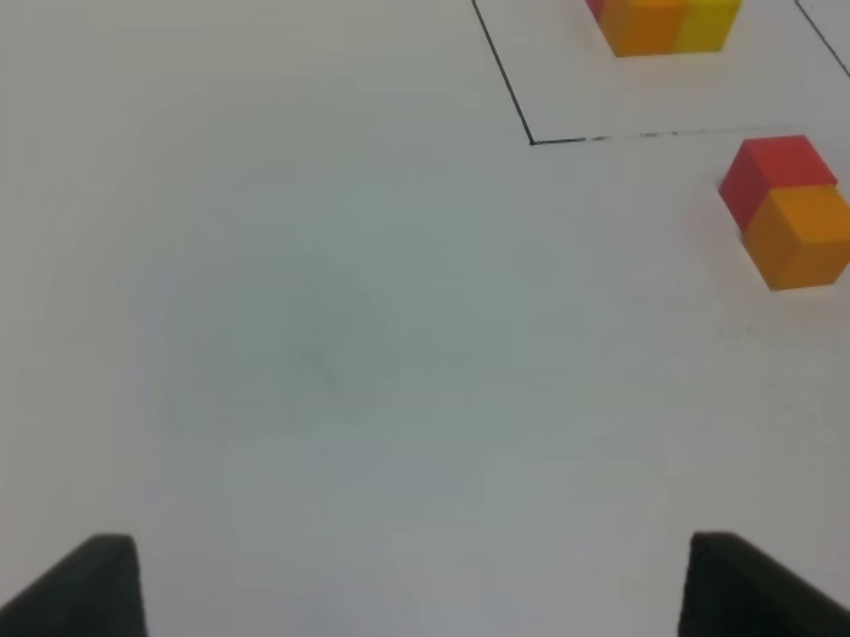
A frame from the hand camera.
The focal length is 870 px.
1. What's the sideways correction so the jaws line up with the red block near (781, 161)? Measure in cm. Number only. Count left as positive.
-21
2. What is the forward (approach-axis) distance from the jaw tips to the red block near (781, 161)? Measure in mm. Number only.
384
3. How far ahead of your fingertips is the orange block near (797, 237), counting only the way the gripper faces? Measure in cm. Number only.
34
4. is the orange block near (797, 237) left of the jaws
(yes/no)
no
